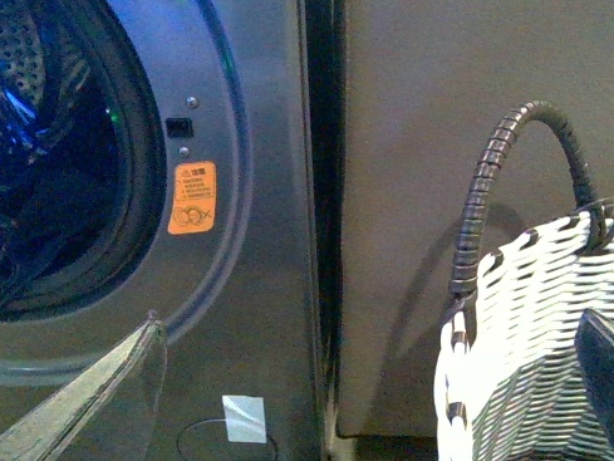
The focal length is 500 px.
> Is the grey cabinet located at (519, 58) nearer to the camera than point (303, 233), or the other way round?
the grey cabinet located at (519, 58)
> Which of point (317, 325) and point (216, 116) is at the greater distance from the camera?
point (317, 325)
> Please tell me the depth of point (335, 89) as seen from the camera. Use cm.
34.8 centimetres
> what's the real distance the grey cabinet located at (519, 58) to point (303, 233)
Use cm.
18.7 centimetres
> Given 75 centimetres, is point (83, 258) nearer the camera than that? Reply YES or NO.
YES
